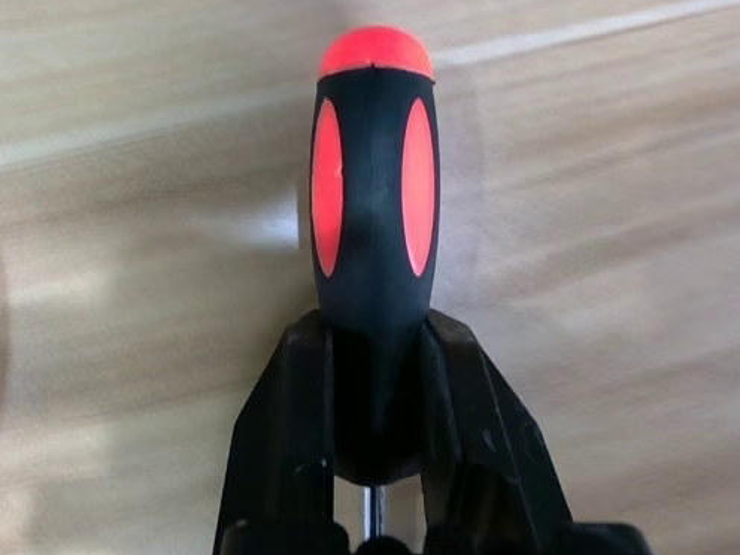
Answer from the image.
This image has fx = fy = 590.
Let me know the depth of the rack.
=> The camera can't see the rack from here.
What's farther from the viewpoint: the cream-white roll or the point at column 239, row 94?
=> I can't answer that: there isn't a cream-white roll in the photo.
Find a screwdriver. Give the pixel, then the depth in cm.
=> column 375, row 194, 9.7 cm
